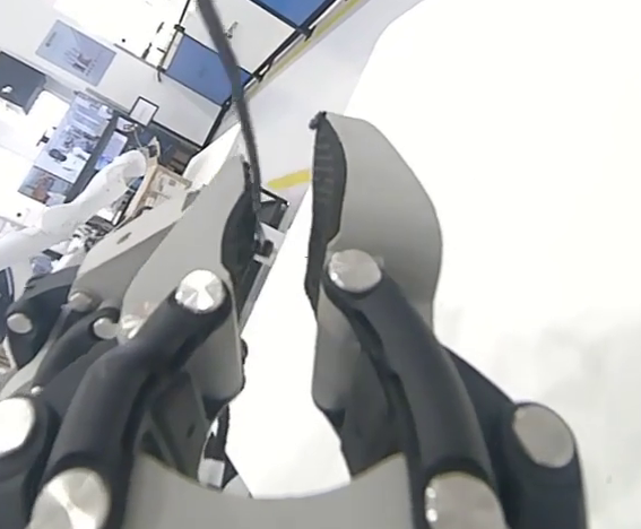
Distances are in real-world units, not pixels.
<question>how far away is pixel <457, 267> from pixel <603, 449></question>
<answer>The vector from pixel <603, 449> to pixel <457, 267> has a length of 6 inches.</answer>
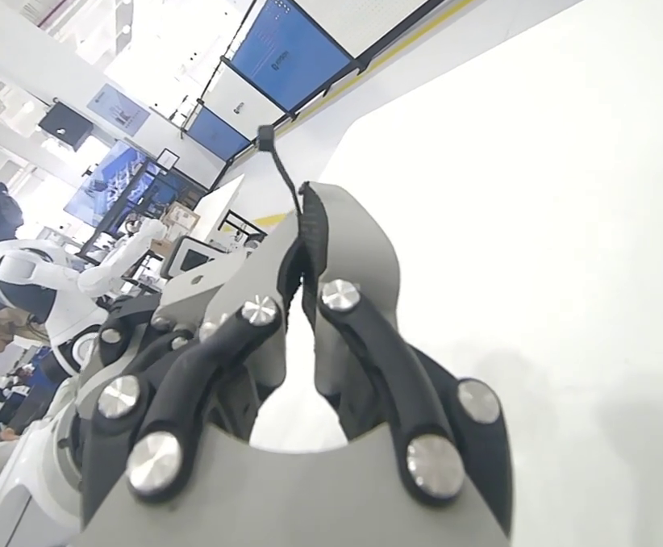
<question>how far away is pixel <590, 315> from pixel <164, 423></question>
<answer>The vector from pixel <164, 423> to pixel <590, 315> has a length of 10 inches.</answer>
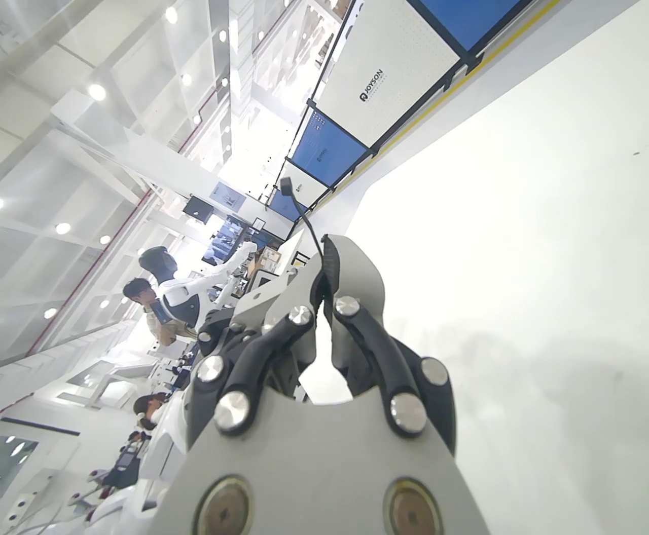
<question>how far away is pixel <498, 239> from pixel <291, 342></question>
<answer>The vector from pixel <291, 342> to pixel <498, 239> has a length of 10 inches.</answer>
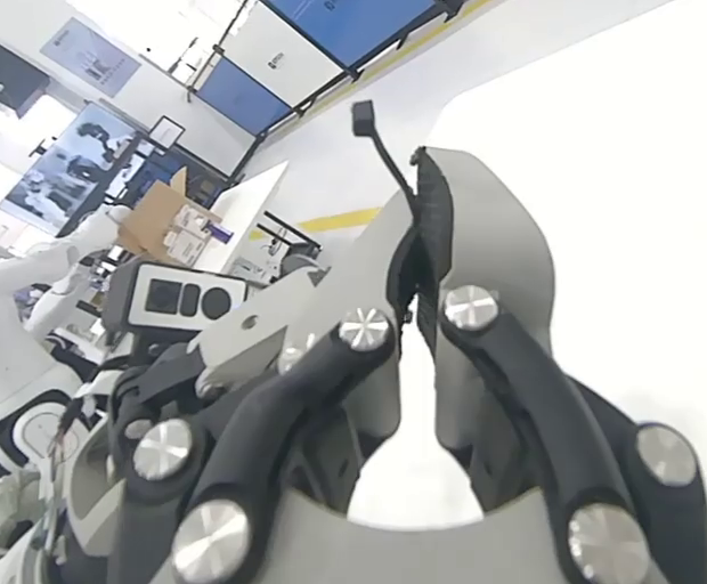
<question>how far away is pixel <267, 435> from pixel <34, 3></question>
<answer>The vector from pixel <34, 3> to pixel <267, 435> has a length of 173 inches.</answer>
